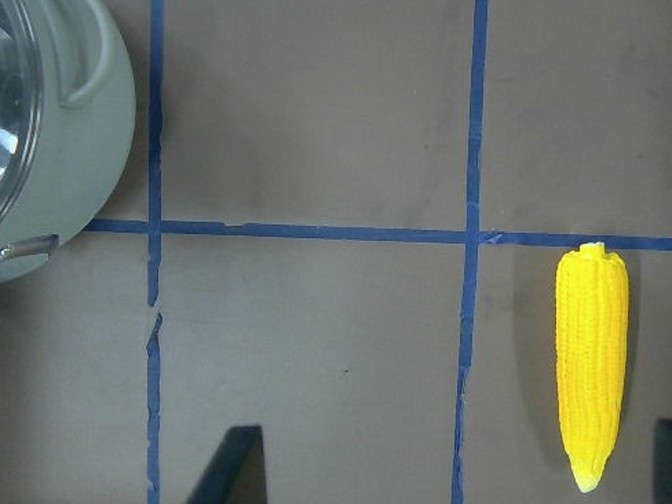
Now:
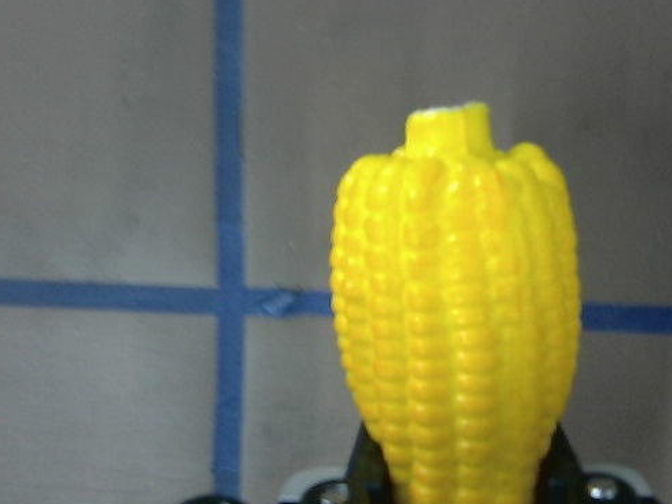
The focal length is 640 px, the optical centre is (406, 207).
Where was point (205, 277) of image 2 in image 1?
[460, 226]
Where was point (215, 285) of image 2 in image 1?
[465, 230]
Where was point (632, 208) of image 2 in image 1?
[658, 195]
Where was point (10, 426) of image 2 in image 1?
[365, 296]
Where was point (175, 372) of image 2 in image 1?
[445, 270]
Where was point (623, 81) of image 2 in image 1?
[655, 137]
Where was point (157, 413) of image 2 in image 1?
[436, 290]
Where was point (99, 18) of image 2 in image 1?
[414, 107]
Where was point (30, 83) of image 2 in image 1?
[381, 136]
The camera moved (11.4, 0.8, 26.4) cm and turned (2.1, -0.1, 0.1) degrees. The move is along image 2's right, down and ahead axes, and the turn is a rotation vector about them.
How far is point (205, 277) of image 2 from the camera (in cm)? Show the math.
Match in image 1: (460, 226)
Lens distortion: small
Corrected for the turn = (460, 226) rotated by (-2.1, 0.1, -0.1) degrees = (461, 249)
Parallax in x = 461 - 205 = 256 px
Pixels from centre = 461 - 406 = 55 px
Depth = (focal length * move right - pixels from centre * move ahead) / parallax = (640 * 11.4 - 55 * 26.4) / 256 = (7296 - 1452) / 256 = 5844 / 256 = 22.8 cm
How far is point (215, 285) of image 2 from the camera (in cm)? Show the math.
Match in image 1: (465, 230)
Lens distortion: small
Corrected for the turn = (465, 230) rotated by (-2.1, 0.1, -0.1) degrees = (466, 253)
Parallax in x = 466 - 215 = 251 px
Pixels from centre = 466 - 406 = 60 px
Depth = (focal length * move right - pixels from centre * move ahead) / parallax = (640 * 11.4 - 60 * 26.4) / 251 = (7296 - 1584) / 251 = 5712 / 251 = 22.8 cm
